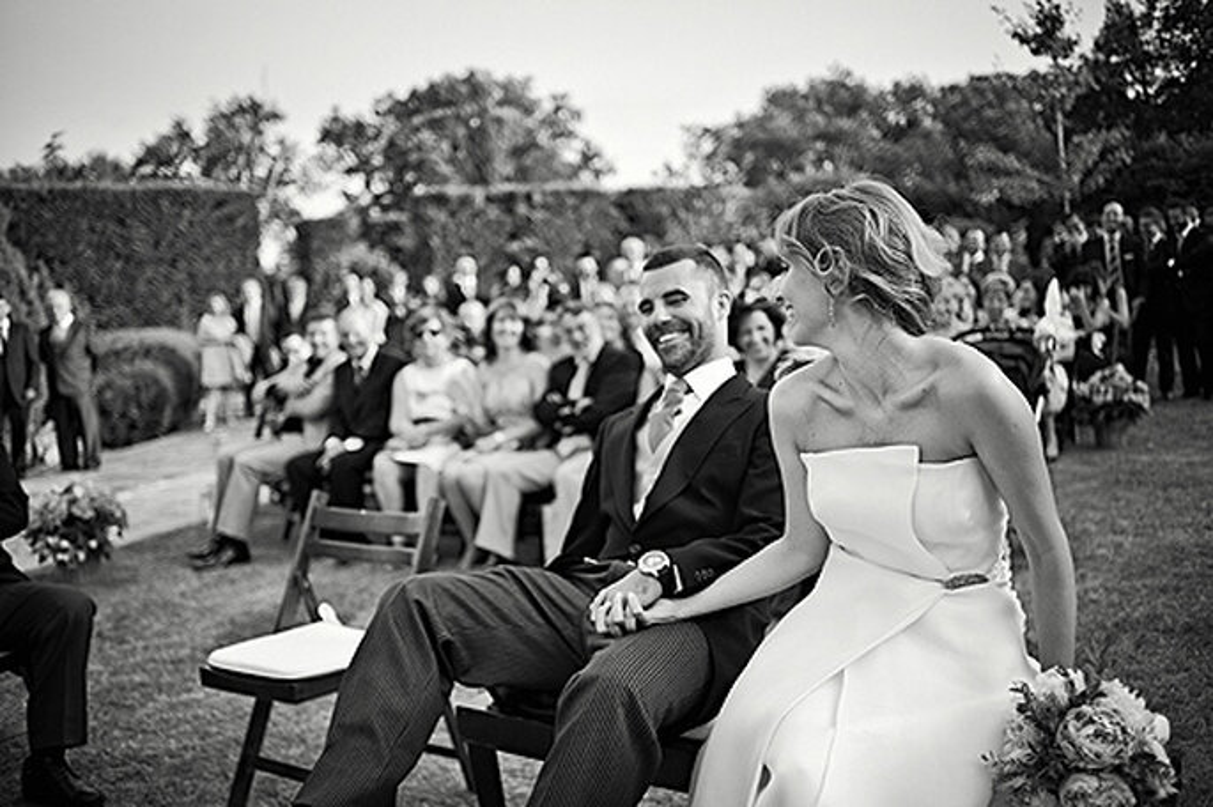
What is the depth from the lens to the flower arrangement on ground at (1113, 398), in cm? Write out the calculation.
Edge pixels: (1075, 395), (1151, 395)
True span across the line of sight ≈ 22.4 cm
Span in the image = 1151 − 1075 = 76 px
Focal length ≈ 1330 px
Distance = focal length × true span ÷ span in the image = 1330 × 22.4 ÷ 76 = 392.0 cm
